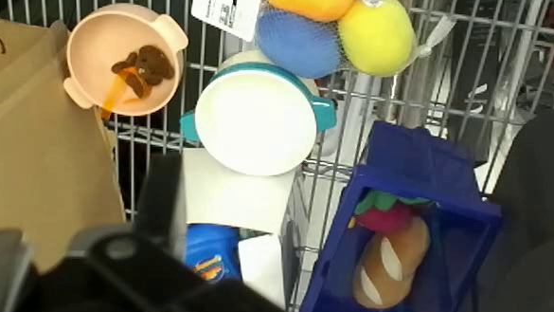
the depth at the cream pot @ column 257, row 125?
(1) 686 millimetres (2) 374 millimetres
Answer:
1
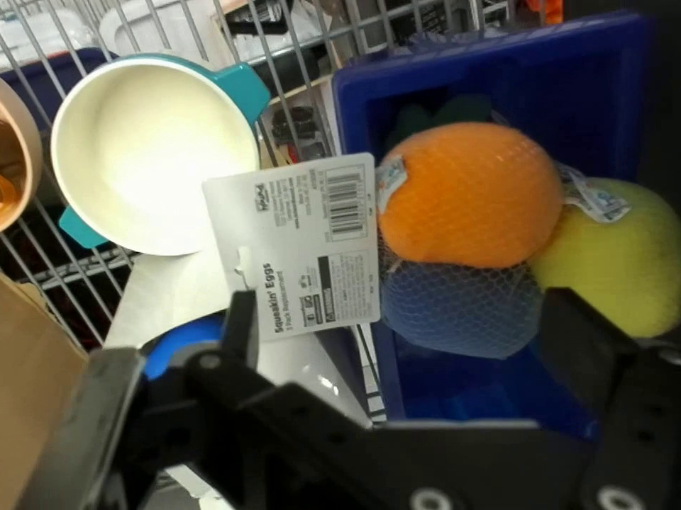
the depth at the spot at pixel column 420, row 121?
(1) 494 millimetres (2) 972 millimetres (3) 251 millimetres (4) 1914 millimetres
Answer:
3
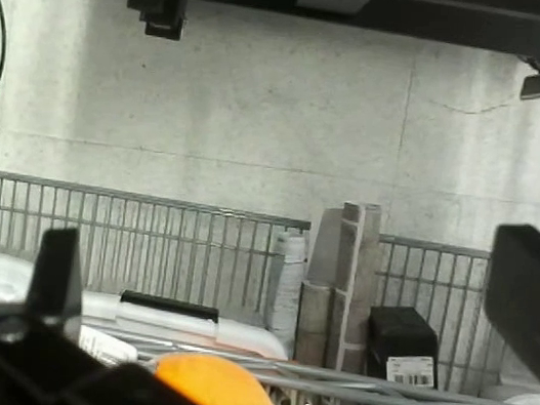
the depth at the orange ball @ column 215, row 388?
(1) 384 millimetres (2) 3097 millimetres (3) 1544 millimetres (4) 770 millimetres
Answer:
1
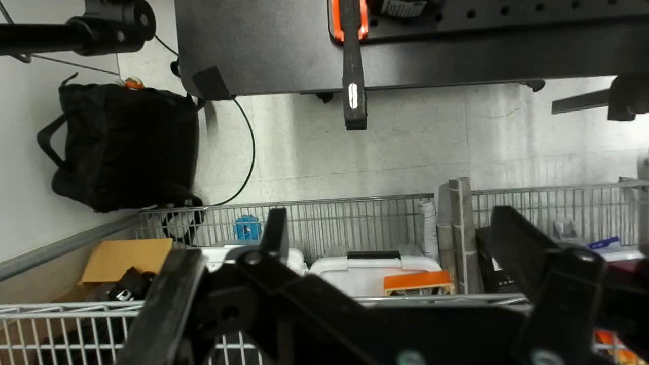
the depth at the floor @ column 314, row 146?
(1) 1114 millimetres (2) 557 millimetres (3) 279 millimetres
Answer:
1
